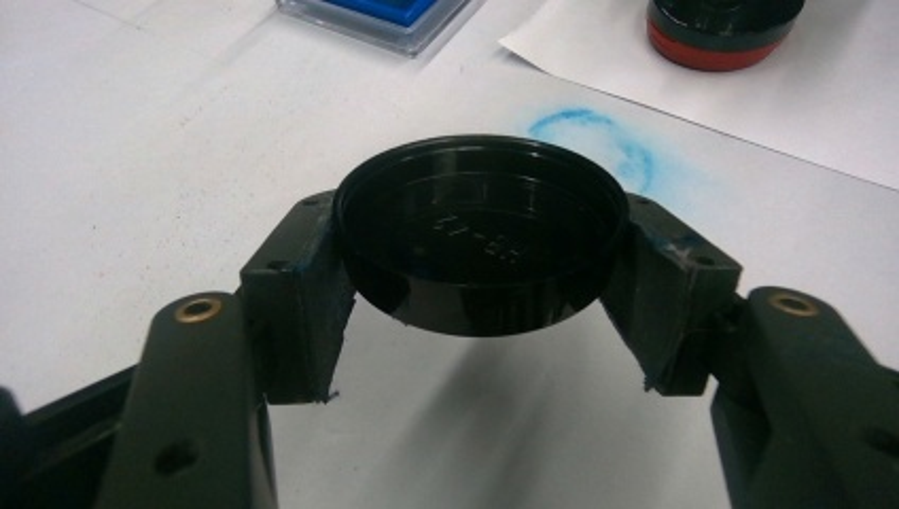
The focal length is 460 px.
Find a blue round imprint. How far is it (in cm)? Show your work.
Location: (579, 130)
Edges: (549, 115), (654, 174)
Size in the image = √((654 - 549)² + (174 - 115)²) = 120 px
Actual size ≈ 4.5 cm
Depth = focal length × actual size / size in the image = 460 × 4.5 / 120 = 17.2 cm
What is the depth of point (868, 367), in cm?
5.2
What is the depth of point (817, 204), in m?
0.14
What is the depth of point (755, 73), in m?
0.17
